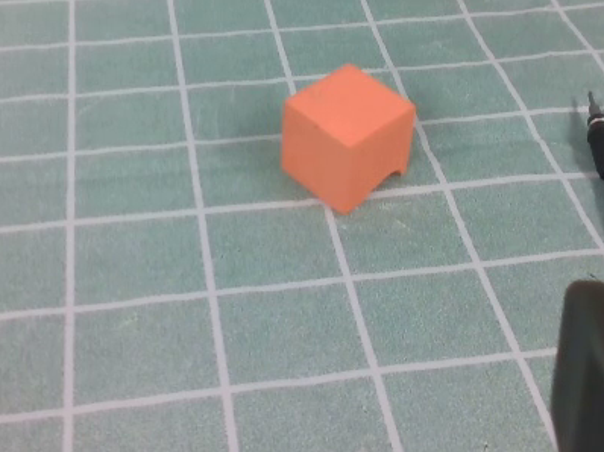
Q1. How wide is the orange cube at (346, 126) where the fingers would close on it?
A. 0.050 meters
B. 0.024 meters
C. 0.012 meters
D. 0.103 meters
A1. A

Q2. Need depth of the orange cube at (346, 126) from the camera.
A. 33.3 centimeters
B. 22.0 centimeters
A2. A

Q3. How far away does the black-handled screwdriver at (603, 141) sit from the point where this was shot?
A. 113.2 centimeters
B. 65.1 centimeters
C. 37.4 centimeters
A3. C

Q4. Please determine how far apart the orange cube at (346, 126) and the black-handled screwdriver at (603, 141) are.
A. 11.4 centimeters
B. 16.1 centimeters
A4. A

